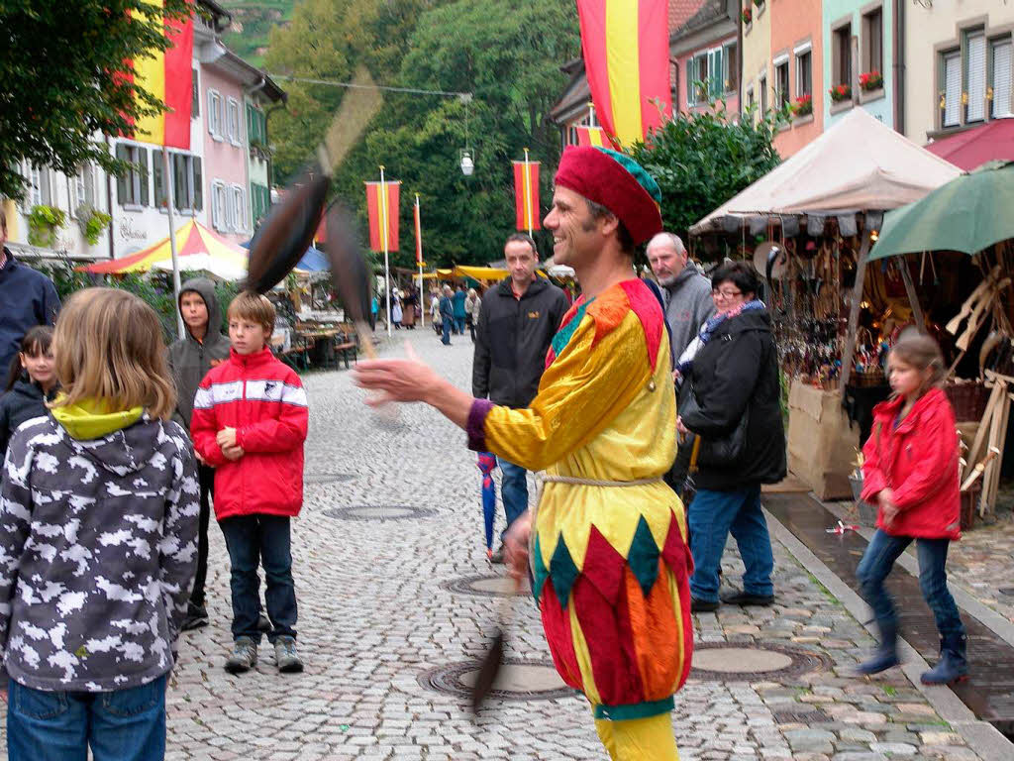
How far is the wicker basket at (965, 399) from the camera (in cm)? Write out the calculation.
Opposite edges: (945, 391), (989, 391)
Physical size ≈ 32.2 cm
Apparent size = 989 − 945 = 44 px
Focal length ≈ 1400 px
Depth = focal length × physical size ÷ apparent size = 1400 × 32.2 ÷ 44 = 1024.5 cm
